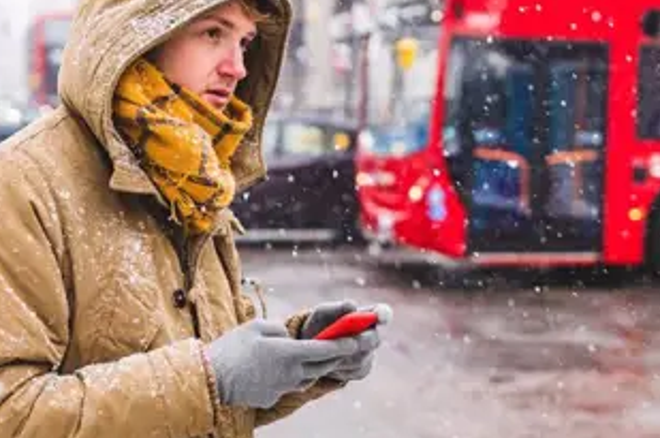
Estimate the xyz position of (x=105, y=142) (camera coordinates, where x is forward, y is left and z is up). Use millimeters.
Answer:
(2142, 341, 117)

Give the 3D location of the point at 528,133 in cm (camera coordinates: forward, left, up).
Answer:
(1292, -185, 79)

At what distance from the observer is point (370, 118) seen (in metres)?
14.7

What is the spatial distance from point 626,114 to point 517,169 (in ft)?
3.96

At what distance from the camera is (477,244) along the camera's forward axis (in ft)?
42.5

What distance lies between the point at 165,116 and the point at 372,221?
40.5 feet

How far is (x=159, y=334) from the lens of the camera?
86.5 inches

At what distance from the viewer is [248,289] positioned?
263 cm

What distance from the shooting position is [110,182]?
2.16 meters

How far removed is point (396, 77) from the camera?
45.6ft

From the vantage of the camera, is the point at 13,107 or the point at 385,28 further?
the point at 13,107

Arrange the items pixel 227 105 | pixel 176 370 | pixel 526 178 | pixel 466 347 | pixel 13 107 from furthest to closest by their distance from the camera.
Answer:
pixel 13 107 → pixel 526 178 → pixel 466 347 → pixel 227 105 → pixel 176 370

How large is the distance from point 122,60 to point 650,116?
11648mm

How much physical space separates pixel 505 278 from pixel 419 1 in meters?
2.99

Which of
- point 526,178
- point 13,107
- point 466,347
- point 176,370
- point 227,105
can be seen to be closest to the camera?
point 176,370

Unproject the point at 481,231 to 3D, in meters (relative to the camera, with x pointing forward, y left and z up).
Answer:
(12.97, -1.41, -0.12)

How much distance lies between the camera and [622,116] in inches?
517

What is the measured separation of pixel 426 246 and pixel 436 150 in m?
0.95

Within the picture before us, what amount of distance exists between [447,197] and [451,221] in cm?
22

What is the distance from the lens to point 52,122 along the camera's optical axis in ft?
7.30

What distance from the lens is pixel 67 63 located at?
87.5 inches

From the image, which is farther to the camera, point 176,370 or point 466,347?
point 466,347

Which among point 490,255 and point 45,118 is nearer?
point 45,118
